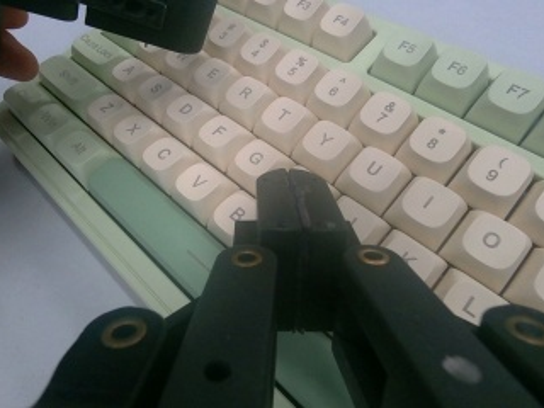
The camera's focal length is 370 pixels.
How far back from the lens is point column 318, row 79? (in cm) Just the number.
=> 13.5
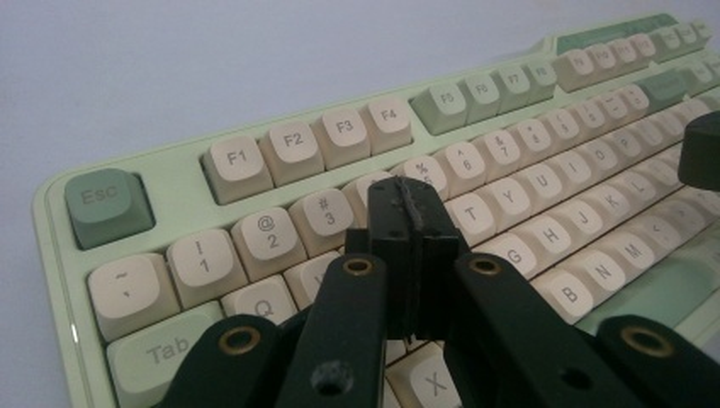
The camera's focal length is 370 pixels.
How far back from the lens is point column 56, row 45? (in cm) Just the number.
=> 17.3
